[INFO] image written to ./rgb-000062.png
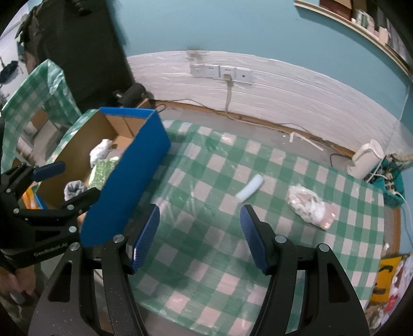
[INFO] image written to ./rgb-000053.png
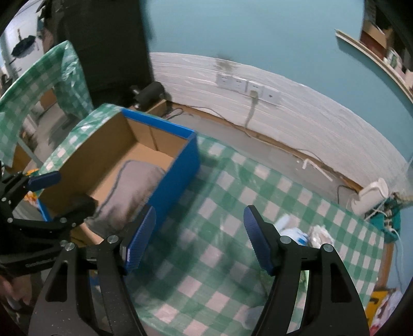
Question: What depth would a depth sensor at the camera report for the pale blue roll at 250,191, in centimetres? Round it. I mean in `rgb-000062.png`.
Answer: Around 29 cm.

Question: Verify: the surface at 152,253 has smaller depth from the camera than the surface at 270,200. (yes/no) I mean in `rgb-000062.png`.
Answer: Yes.

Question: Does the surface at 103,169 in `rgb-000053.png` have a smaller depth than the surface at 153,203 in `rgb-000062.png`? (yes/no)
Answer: No.

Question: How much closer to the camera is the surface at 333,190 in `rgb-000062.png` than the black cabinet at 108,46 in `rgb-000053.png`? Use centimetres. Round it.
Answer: 29 cm.

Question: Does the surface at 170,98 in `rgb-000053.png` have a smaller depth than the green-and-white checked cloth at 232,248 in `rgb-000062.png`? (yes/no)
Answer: No.

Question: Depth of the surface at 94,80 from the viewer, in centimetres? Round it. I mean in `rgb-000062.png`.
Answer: Around 70 cm.

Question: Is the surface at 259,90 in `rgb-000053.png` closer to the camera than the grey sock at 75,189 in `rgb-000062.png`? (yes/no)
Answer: No.

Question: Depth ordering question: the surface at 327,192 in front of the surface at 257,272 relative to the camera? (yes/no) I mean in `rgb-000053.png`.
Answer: No.

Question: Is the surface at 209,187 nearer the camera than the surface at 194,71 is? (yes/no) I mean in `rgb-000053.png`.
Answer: Yes.

